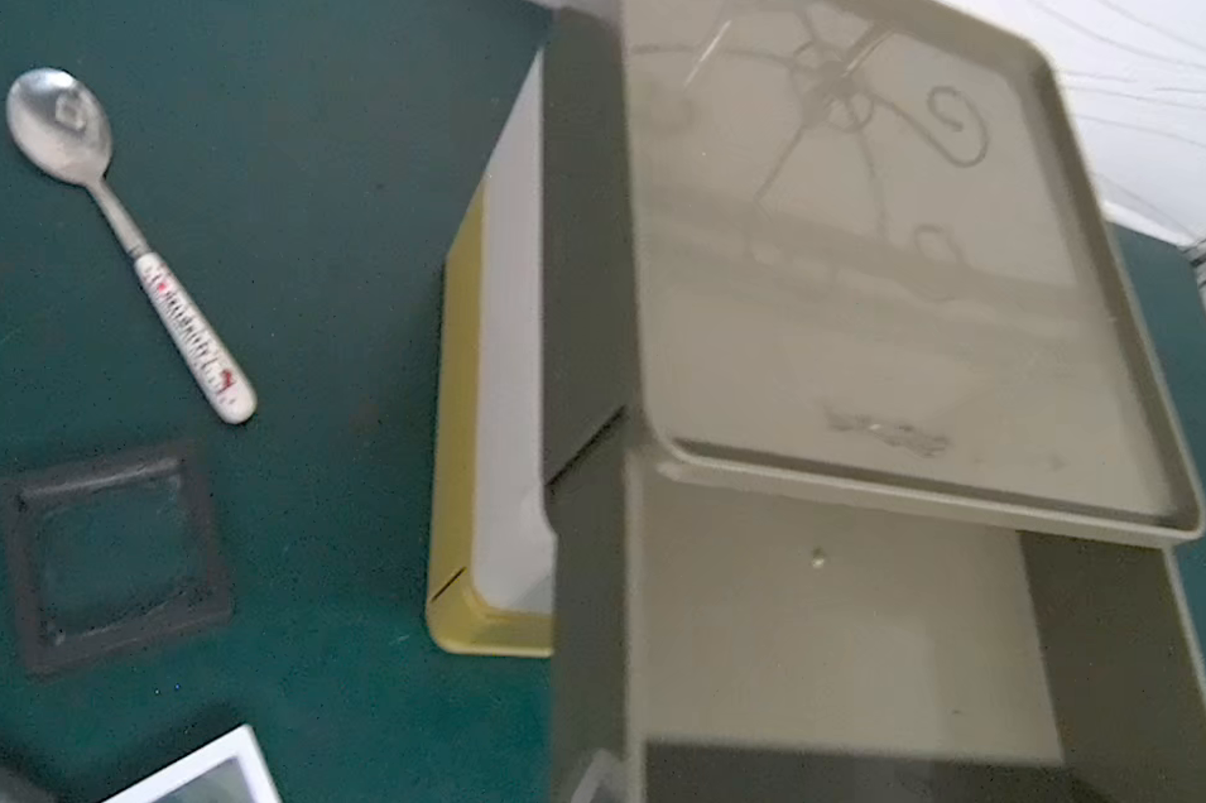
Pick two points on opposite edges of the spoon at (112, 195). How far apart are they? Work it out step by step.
True size: about 15.1 cm
Edge pixels: (22, 74), (235, 361)
Size in pixels = sqrt((235 - 22)^2 + (361 - 74)^2) = 357 px
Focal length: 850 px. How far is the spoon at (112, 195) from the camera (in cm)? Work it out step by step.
Distance from the camera = focal length * true size / size in pixels = 850 * 15.1 / 357 = 36.0 cm
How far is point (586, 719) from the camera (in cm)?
19.3
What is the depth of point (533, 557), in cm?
26.7
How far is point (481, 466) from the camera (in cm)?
31.6
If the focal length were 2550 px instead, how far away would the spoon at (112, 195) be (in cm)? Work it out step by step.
Distance from the camera = focal length * true size / size in pixels = 2550 * 15.1 / 357 = 107.9 cm
